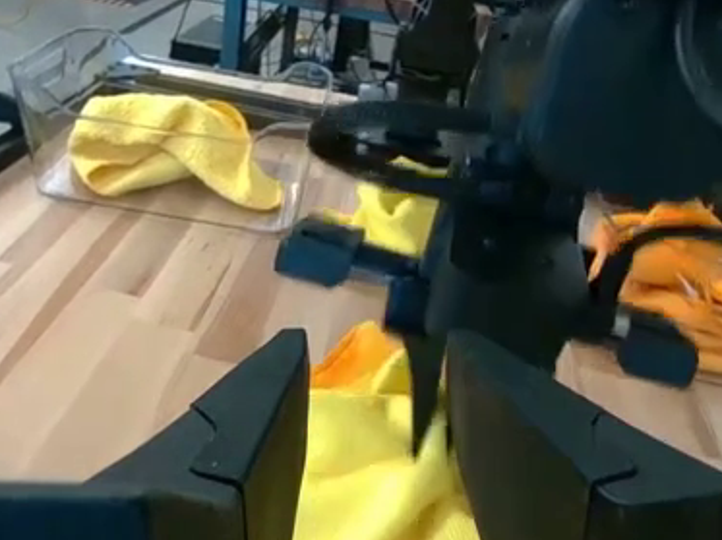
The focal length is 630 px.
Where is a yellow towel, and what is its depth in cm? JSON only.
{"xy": [150, 140], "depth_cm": 50.8}
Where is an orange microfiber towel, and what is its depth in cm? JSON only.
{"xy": [682, 285], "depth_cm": 47.5}
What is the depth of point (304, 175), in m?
0.64
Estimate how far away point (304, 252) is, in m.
0.27
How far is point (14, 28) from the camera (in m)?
3.52
